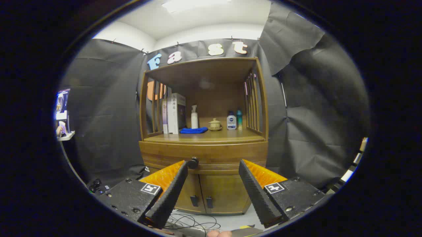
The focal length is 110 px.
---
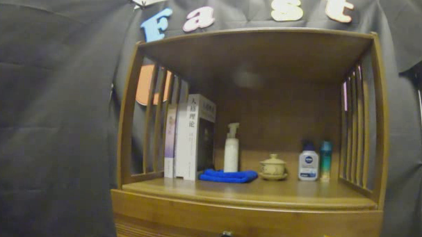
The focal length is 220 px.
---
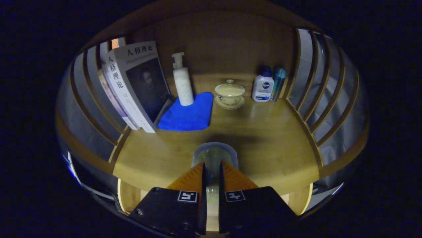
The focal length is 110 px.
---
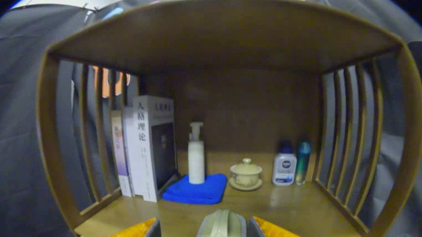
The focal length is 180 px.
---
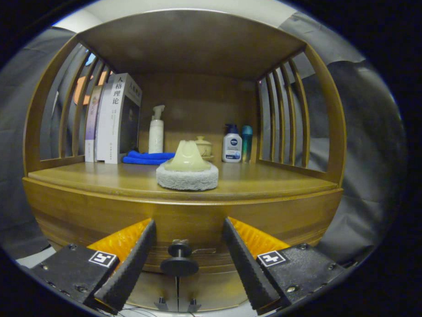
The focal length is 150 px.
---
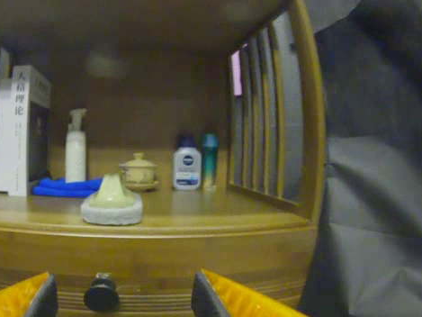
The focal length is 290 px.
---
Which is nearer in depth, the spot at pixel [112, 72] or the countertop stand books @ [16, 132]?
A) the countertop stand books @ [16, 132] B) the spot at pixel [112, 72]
A

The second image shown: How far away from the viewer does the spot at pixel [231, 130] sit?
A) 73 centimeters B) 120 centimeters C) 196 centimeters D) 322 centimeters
A

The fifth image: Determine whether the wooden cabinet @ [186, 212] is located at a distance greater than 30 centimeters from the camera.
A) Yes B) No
B

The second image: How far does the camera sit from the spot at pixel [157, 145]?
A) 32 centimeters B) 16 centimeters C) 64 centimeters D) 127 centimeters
C

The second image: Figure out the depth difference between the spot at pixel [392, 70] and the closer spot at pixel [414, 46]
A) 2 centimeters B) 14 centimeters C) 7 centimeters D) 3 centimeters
B

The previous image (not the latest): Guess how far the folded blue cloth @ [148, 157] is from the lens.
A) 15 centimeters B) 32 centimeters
B

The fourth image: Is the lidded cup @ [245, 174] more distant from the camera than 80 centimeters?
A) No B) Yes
A

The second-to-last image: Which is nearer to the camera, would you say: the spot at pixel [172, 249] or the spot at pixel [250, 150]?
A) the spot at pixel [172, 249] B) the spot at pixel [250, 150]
A

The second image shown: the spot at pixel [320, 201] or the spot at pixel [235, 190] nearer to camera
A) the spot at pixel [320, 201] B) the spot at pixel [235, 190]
A

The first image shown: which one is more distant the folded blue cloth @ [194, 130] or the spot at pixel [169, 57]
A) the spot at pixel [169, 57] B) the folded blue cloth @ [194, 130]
A

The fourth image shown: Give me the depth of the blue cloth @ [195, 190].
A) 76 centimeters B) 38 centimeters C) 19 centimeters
B

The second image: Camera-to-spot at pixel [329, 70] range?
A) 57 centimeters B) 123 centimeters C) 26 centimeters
A

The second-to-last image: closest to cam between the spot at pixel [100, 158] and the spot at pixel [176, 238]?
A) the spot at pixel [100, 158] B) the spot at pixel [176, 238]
B

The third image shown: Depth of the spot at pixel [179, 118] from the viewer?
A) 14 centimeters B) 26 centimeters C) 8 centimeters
B

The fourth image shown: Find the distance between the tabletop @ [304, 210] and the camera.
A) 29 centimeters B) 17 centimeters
A

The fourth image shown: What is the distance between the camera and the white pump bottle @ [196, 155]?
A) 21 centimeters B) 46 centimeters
B

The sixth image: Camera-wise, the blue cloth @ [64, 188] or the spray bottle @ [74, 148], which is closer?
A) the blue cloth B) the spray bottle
A

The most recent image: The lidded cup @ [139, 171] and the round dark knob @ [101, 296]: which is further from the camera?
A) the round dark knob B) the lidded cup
B

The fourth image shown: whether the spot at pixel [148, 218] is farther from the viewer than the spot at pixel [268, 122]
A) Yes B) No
B

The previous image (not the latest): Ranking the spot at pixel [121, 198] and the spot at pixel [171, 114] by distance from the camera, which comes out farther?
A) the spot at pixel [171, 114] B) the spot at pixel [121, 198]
A

